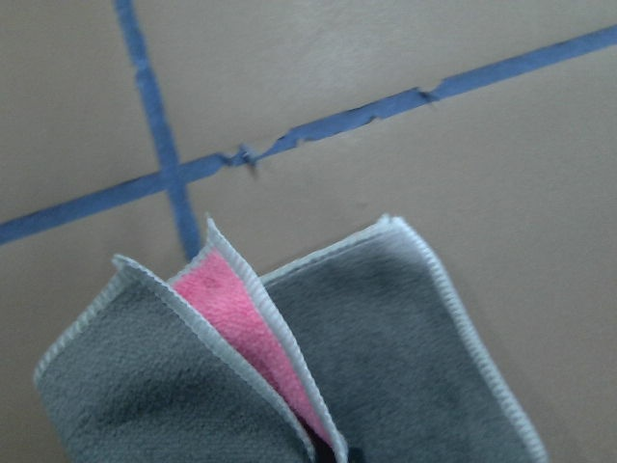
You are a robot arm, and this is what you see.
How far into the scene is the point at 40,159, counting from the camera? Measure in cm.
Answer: ~21cm
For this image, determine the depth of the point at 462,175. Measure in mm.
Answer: ~213mm
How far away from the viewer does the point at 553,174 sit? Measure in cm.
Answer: ~21cm
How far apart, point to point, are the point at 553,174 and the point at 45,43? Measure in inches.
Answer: ~10in
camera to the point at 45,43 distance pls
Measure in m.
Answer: ~0.23m
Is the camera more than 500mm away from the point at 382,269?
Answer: no
